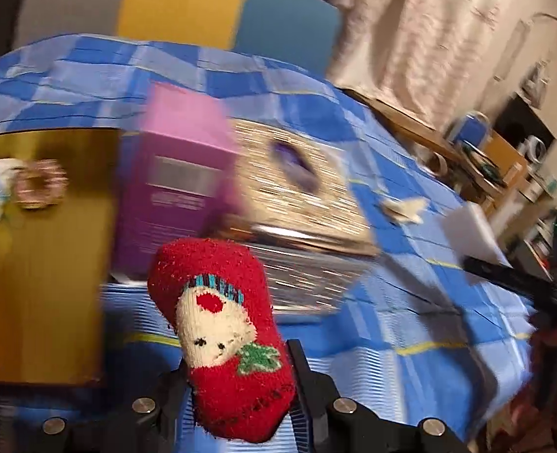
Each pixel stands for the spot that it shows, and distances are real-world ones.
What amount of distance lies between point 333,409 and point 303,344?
0.180m

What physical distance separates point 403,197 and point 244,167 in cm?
44.7

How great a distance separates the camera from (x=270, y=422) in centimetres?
7.5

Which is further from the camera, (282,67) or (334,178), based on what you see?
(282,67)

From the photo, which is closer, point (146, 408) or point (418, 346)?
point (146, 408)

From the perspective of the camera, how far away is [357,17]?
0.984m

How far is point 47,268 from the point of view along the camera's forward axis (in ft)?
0.647

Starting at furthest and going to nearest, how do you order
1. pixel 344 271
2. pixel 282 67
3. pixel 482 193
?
pixel 482 193 > pixel 282 67 > pixel 344 271

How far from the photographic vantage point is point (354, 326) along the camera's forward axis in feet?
0.847

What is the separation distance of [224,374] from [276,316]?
0.509 ft

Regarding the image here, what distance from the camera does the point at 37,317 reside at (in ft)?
0.543

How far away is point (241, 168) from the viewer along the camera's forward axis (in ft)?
0.684

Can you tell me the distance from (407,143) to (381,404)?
1.138 metres

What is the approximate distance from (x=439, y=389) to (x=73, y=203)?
1.409ft

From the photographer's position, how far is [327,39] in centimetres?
98.1

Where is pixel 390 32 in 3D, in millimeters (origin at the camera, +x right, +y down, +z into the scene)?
(517, -872, 1090)

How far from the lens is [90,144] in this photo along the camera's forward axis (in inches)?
11.26

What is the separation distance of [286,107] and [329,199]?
506mm

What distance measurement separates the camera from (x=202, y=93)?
2.091ft

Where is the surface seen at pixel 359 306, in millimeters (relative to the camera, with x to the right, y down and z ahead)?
(80, 75, 282)

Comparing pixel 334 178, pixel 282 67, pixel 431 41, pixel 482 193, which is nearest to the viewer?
pixel 334 178

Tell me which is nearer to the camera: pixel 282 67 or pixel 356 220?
pixel 356 220

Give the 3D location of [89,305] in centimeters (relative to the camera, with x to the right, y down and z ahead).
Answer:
(-14.2, 5.7, 19.1)
